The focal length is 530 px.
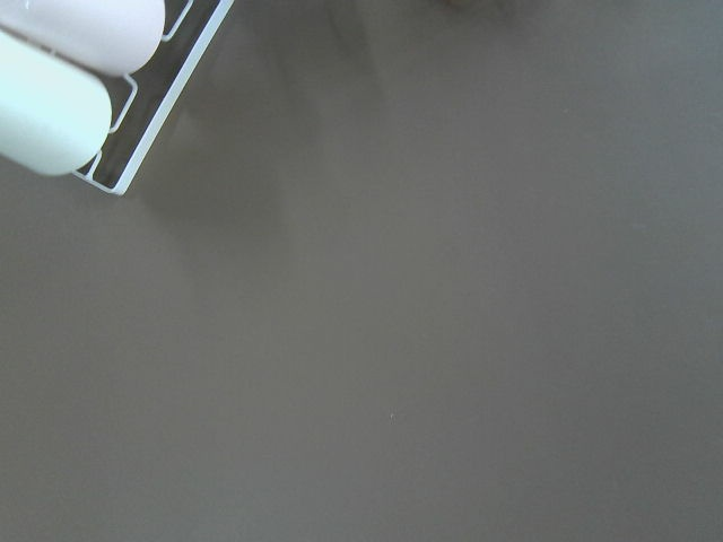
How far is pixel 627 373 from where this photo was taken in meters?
0.383

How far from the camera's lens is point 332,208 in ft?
1.339

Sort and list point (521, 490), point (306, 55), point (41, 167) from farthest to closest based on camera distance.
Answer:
point (306, 55) > point (521, 490) > point (41, 167)

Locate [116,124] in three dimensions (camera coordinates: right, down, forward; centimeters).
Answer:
(-19.6, -11.9, 42.0)

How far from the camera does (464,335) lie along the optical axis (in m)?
0.395

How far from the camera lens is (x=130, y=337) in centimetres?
41.7

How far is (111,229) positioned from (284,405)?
198 mm

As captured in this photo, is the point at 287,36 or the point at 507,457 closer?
the point at 507,457

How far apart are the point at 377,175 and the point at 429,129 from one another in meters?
0.053

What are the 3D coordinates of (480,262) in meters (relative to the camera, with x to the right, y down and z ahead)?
(0.089, -0.009, 0.396)

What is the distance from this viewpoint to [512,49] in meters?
0.403

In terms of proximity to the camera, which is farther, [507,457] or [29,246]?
[29,246]

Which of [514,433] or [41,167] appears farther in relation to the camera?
[514,433]

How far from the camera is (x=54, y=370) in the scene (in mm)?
421

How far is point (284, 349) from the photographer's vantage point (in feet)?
1.332

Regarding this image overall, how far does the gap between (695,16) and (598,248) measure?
0.191 metres

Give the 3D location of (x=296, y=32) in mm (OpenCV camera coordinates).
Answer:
(-52, -193, 418)

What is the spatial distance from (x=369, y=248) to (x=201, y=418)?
7.30 inches

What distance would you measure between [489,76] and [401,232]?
0.137 metres

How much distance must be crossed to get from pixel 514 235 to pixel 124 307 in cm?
30.9

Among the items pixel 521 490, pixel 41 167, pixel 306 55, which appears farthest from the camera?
pixel 306 55

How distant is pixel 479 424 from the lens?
390 mm

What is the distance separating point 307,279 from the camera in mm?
407
